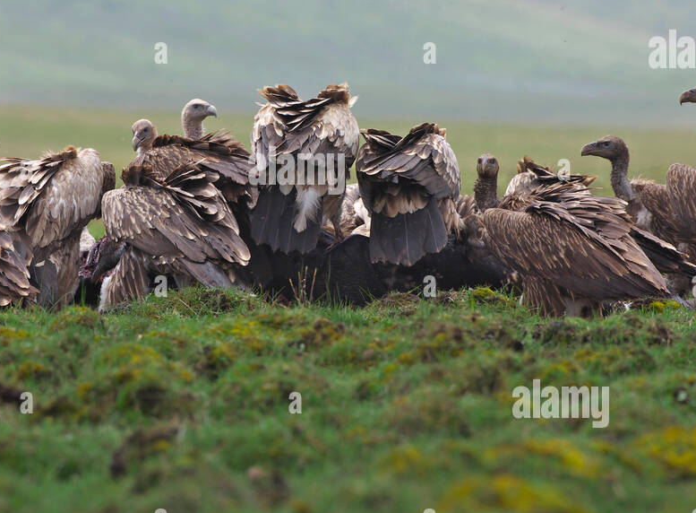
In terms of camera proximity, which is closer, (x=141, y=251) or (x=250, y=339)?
(x=250, y=339)

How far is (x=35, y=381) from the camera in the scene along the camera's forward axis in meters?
7.37

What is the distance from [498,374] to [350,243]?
16.7 ft

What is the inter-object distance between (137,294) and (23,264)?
50.9 inches

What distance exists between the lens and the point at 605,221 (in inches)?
417

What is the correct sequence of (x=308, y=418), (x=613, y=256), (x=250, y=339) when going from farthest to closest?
(x=613, y=256)
(x=250, y=339)
(x=308, y=418)

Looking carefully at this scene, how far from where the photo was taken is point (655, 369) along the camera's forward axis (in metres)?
7.99

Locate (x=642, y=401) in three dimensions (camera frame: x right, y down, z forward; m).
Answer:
(1.81, 0.89, 6.90)

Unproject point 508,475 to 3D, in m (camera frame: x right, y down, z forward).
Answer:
(0.76, 1.04, 5.31)

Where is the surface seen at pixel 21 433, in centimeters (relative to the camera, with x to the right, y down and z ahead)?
(-184, 100, 616)

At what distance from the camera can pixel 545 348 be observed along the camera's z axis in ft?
27.4

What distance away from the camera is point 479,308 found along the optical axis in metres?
11.1

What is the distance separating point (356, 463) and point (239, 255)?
17.9 feet

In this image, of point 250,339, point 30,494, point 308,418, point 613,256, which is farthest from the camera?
point 613,256

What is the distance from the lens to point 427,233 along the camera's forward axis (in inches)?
460

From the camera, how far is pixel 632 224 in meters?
12.1

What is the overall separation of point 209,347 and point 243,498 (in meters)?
2.92

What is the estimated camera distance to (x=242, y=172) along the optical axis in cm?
1219

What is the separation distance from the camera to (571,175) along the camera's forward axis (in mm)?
11944

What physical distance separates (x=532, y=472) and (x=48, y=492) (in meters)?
2.39

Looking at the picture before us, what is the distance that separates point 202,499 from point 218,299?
17.6 feet

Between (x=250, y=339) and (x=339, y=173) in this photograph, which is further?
(x=339, y=173)

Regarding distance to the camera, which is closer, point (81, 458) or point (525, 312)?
point (81, 458)
